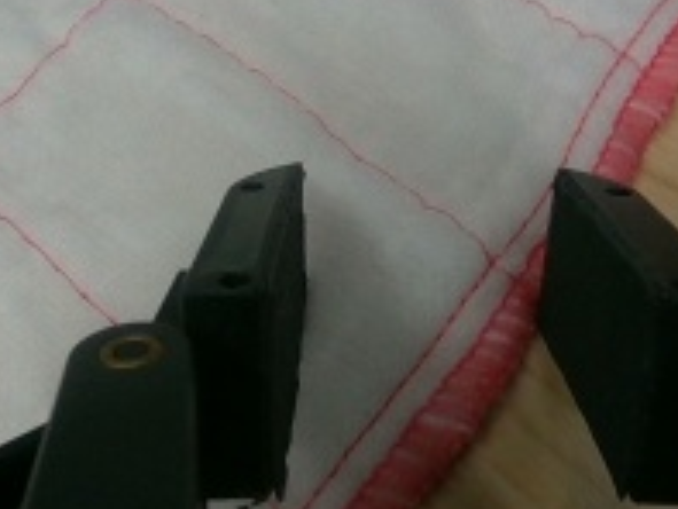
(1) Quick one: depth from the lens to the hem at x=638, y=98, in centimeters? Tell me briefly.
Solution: The camera is separated from the hem at x=638, y=98 by 12.5cm.
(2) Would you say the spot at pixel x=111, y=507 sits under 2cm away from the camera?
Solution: no
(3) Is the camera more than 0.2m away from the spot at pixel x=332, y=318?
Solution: no
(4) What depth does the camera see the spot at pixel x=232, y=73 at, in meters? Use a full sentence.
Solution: The range from the camera to the spot at pixel x=232, y=73 is 0.130m.
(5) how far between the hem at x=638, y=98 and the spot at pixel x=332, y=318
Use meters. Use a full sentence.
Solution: Going straight from the hem at x=638, y=98 to the spot at pixel x=332, y=318 covers 0.065m.
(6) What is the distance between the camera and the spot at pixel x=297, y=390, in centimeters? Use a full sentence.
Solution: The estimated depth of the spot at pixel x=297, y=390 from the camera is 10.5cm.
